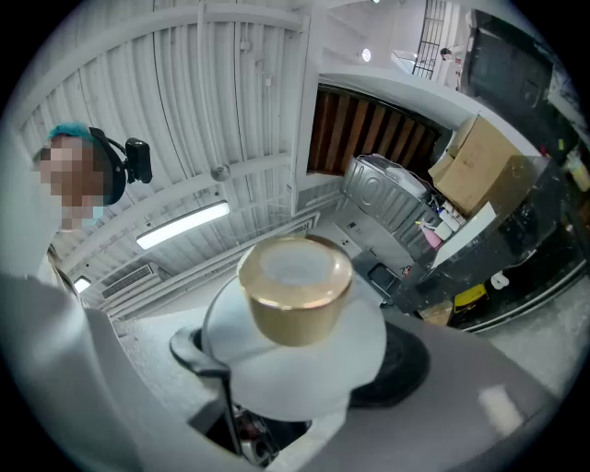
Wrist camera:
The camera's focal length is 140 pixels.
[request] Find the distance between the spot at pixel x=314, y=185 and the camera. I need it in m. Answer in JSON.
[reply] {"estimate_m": 2.438}
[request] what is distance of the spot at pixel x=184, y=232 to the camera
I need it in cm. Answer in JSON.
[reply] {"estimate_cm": 176.1}
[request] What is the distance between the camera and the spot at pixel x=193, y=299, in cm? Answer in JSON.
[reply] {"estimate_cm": 206.9}
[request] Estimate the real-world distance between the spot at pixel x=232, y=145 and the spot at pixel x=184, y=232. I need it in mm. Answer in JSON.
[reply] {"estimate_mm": 1427}
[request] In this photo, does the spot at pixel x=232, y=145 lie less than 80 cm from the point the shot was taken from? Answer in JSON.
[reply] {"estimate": false}
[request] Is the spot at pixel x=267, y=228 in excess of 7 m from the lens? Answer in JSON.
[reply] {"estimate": false}
